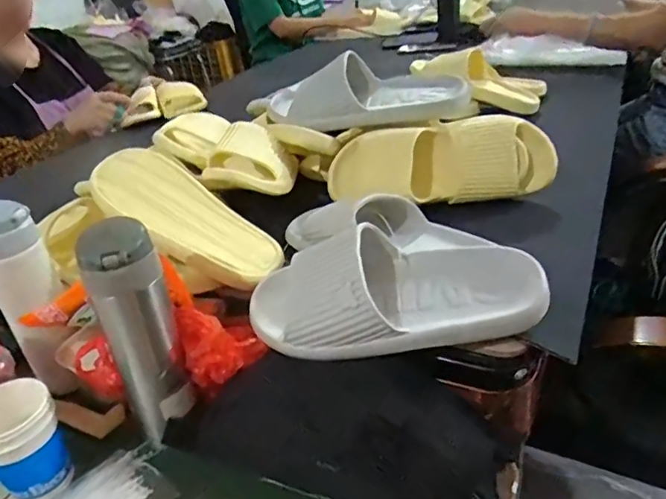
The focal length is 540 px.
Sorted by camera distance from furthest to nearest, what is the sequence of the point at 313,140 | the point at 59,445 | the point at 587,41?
the point at 587,41 → the point at 313,140 → the point at 59,445

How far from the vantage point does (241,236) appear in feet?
1.974

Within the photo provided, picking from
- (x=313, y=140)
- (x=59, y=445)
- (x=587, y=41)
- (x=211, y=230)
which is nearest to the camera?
(x=59, y=445)

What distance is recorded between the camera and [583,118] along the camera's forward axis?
84.6 cm

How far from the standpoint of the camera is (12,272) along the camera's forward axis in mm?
565

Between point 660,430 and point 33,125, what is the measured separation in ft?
5.068

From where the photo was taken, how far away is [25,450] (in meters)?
0.482

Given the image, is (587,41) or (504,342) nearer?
(504,342)

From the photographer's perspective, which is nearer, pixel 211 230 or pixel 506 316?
pixel 506 316

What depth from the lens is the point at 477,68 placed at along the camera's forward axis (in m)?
0.991

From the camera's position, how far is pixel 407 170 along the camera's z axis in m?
0.695

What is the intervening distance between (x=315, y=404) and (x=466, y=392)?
142mm

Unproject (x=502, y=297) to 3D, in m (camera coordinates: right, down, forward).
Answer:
(0.146, 0.041, 0.465)

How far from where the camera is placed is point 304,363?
19.38 inches

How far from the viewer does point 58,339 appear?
603mm

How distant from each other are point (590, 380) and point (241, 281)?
0.605m

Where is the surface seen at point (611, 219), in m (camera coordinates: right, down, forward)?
(0.664, -0.072, 1.288)

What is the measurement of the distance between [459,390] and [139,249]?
1.038ft

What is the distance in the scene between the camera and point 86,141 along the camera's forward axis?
1295 mm

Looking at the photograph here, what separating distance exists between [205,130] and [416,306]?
455 millimetres

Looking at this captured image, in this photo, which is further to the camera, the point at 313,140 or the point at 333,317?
the point at 313,140

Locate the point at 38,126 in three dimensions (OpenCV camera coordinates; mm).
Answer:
(-774, -324, 1419)

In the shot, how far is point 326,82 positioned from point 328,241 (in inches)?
14.00
